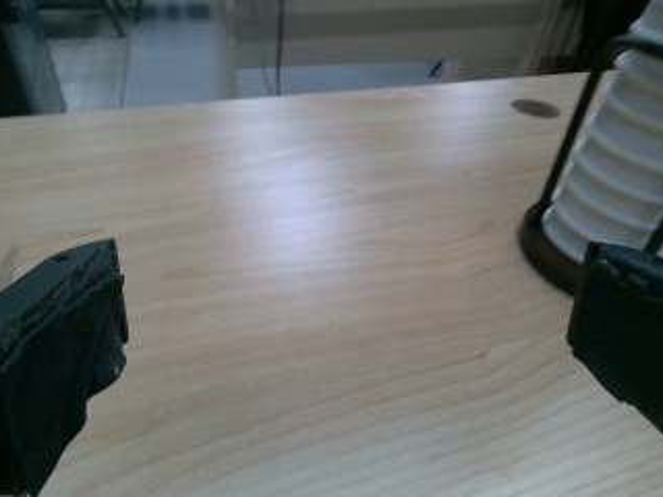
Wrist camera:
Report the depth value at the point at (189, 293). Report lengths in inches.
9.5 in
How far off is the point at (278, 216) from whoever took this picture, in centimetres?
30.2 cm
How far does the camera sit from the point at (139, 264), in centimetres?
25.5 cm
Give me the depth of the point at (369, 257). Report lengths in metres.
0.276 m
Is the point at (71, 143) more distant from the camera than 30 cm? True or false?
true
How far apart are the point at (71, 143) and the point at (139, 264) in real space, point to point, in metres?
0.174 m
